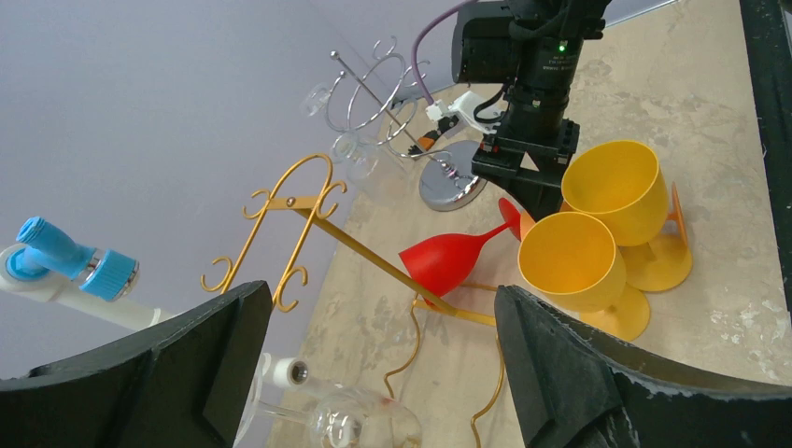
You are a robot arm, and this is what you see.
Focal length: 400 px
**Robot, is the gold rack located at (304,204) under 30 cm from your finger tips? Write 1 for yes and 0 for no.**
1

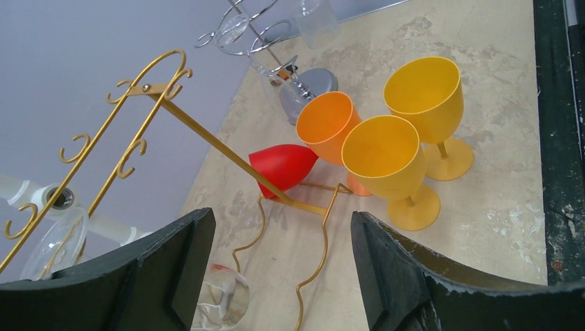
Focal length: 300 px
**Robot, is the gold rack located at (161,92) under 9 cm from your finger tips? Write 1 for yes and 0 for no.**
0

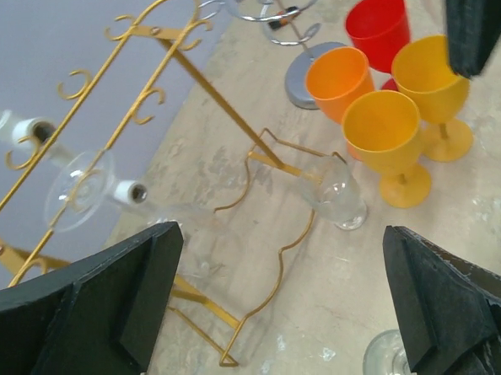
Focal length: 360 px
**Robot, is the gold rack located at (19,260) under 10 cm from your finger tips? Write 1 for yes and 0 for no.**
0

